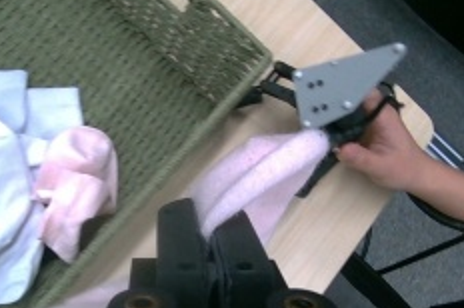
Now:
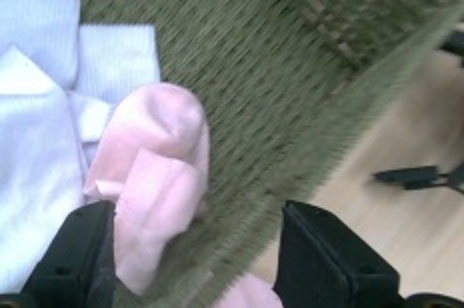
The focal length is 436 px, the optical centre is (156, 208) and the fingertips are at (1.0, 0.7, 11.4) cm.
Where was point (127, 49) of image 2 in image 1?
[59, 103]
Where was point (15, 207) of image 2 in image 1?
out of view
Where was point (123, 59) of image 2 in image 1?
[57, 110]
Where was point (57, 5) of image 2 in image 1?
[10, 76]
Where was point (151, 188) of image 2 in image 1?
[70, 192]
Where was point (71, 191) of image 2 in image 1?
[22, 197]
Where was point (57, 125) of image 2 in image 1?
[11, 156]
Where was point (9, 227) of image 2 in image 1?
out of view
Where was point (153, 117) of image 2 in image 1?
[75, 148]
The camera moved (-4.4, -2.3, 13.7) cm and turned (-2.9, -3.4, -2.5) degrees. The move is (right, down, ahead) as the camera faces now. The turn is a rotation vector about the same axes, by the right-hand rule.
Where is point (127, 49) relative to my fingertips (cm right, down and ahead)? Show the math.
Same point in image 1: (59, 103)
Lens distortion: small
Corrected for the turn = (59, 103) rotated by (2.9, 3.4, 2.5) degrees = (90, 77)
Shift in x = 90 - 127 = -37 px
Pixels from centre = 90 - 156 = -66 px
Depth = (focal length · move right - pixels from centre · move ahead) / shift = (436 · (-4.4) - (-66) · 13.7) / (-37) = (-1918.4 - (-904.2)) / (-37) = -1014.2 / (-37) = 27.4 cm
Right of the camera = (x - centre x) · depth / focal length = (127 - 156) · 27.4 / 436 = -1.8 cm
Down from the camera = (y - centre y) · depth / focal length = (49 - 208) · 27.4 / 436 = -10.0 cm
From the fingertips = (right, down, depth) - fingertips = (-1.8, -10.0, 27.4) - (1.0, 0.7, 11.4) = (-2.8, -10.7, 16.0) cm
Between the fingers? no
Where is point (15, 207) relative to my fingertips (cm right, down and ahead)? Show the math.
Same point in image 1: out of view, so can't triangulate
Estimated depth ≈ 21.9 cm
Right of the camera = (x - centre x) · depth / focal length = (15 - 156) · 21.9 / 436 = -7.1 cm
Down from the camera = (y - centre y) · depth / focal length = (207 - 208) · 21.9 / 436 = -0.1 cm
From the fingertips = (right, down, depth) - fingertips = (-7.1, -0.1, 21.9) - (1.0, 0.7, 11.4) = (-8.1, -0.8, 10.5) cm
Between the fingers? no
